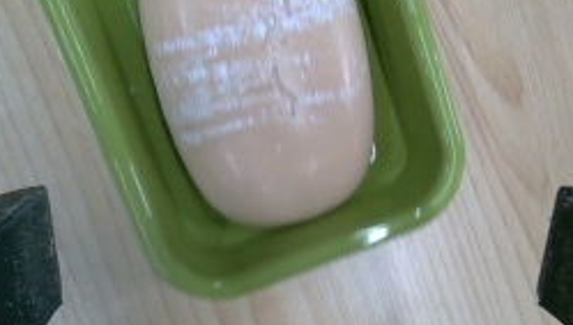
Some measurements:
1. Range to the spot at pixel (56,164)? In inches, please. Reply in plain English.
Measured from the camera, the spot at pixel (56,164) is 6.2 in away.
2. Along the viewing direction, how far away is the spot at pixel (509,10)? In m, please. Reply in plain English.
The range from the camera to the spot at pixel (509,10) is 0.172 m.
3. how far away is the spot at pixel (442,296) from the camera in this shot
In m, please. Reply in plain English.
Along the camera's viewing axis, the spot at pixel (442,296) is 0.176 m out.
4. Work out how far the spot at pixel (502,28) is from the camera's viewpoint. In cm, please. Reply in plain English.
Along the camera's viewing axis, the spot at pixel (502,28) is 17.2 cm out.
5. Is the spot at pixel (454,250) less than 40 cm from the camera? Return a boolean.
True
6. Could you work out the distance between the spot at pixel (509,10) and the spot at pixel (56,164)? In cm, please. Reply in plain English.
The spot at pixel (509,10) and the spot at pixel (56,164) are 15.8 cm apart.
